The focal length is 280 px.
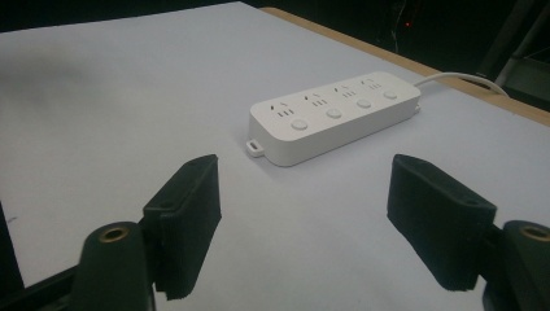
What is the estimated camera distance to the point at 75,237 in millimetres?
190

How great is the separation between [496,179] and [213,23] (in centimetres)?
51.5

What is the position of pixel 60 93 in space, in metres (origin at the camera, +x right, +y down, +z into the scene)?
(-0.246, -0.071, 0.321)

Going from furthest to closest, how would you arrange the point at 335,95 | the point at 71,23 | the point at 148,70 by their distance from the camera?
the point at 71,23 → the point at 148,70 → the point at 335,95

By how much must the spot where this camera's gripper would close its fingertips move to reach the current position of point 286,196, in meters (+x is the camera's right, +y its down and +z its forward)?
(0.001, 0.027, 0.122)

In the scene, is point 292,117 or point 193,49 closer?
point 292,117

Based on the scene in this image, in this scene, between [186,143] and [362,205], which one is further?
[186,143]

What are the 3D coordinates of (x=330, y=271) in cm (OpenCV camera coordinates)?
(3.7, 7.8, 18.8)

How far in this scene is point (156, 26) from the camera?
513mm

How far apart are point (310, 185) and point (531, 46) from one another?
1693mm

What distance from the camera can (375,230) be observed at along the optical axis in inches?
8.48

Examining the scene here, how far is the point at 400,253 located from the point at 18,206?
280 mm

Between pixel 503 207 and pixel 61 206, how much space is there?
0.361 meters

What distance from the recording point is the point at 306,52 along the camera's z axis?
0.472m

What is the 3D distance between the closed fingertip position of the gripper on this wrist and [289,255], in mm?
103

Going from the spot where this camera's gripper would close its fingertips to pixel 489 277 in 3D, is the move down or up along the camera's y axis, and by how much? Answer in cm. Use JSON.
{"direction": "down", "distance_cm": 2.3}

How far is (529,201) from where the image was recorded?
253mm

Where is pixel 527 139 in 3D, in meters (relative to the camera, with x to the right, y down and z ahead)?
(0.297, -0.019, 0.329)

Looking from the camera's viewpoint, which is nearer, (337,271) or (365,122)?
(337,271)

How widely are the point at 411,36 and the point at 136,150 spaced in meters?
2.116

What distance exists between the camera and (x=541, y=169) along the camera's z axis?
0.289 meters

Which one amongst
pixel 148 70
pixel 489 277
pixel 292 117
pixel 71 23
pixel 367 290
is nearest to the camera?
pixel 489 277

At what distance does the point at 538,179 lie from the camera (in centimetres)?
27.7

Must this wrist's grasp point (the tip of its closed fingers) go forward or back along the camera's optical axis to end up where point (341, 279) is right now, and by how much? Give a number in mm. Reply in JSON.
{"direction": "forward", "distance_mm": 72}

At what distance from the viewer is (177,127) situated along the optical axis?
0.292 meters

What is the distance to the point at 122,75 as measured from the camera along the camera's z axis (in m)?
0.366

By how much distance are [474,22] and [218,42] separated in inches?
68.31
